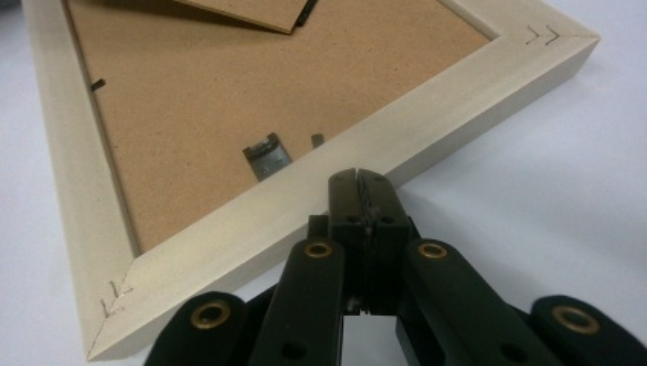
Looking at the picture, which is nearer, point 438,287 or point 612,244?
point 438,287

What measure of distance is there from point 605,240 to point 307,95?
12.2 centimetres

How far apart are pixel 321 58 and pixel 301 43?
0.02 meters

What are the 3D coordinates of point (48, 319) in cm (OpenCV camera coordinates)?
(-11.0, 5.5, 13.2)

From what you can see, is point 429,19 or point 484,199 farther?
point 429,19

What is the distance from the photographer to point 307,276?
0.209 feet

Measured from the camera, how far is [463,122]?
11.2cm

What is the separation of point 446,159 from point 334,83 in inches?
2.28

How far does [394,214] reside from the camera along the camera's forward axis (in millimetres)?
78

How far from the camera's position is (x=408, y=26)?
5.45 inches

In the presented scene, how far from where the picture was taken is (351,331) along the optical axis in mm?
108

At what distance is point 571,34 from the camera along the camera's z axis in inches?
4.72

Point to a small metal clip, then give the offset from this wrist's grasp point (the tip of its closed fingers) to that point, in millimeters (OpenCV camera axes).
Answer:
[267, 156], offset (-31, -17, 23)

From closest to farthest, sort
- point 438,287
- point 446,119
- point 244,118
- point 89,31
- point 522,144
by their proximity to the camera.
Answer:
point 438,287 → point 446,119 → point 522,144 → point 244,118 → point 89,31

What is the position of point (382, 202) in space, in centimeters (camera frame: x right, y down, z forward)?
(1.5, 0.5, 8.3)

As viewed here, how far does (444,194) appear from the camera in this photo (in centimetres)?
12.1

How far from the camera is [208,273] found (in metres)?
0.10

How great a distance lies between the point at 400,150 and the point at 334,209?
3.1 centimetres
